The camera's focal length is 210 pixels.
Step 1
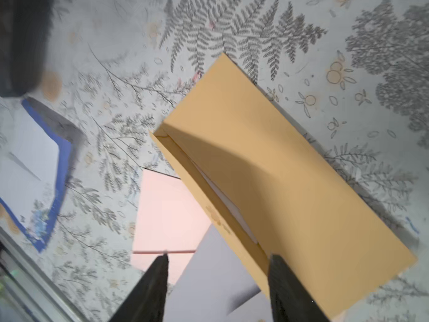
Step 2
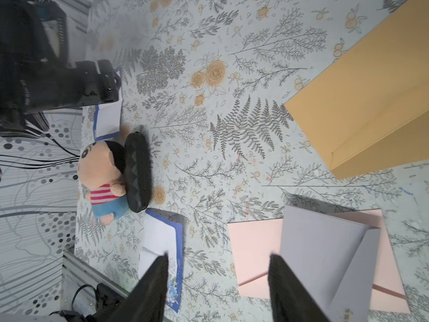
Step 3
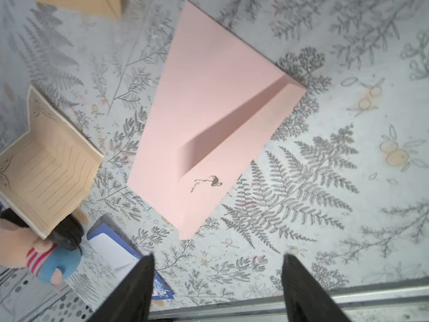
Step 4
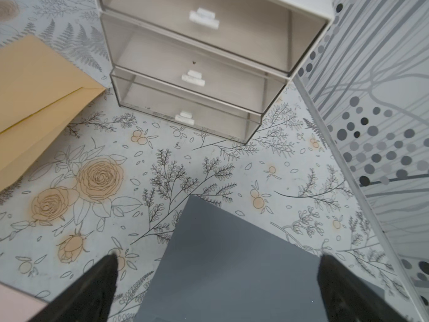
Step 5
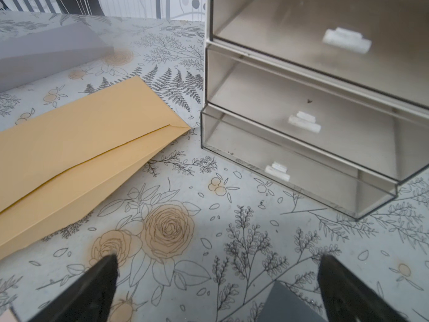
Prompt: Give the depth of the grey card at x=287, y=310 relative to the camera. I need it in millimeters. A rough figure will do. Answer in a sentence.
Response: It's roughly 134 millimeters from the lens.

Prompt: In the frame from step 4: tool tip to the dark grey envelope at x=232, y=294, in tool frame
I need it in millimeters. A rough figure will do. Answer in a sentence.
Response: Go 12 millimeters to the right, 95 millimeters down and 44 millimeters forward.

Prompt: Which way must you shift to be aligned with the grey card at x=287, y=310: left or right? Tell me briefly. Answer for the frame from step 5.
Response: My answer: right.

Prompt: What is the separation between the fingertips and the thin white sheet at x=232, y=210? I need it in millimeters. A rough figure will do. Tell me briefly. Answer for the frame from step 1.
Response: Estimated at 98 millimeters.

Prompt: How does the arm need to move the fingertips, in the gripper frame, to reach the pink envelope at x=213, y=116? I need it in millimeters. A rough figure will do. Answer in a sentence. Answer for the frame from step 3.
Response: It needs 6 millimeters to the left, 28 millimeters up and 117 millimeters forward.

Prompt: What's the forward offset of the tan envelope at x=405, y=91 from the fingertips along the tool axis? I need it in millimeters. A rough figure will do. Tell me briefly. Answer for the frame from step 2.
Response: 185 millimeters ahead.

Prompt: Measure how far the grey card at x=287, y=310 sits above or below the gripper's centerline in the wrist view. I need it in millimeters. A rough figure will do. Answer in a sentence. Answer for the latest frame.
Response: Go 60 millimeters down.

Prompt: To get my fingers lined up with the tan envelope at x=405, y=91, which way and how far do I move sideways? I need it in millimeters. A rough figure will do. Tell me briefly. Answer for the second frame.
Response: 218 millimeters to the right.

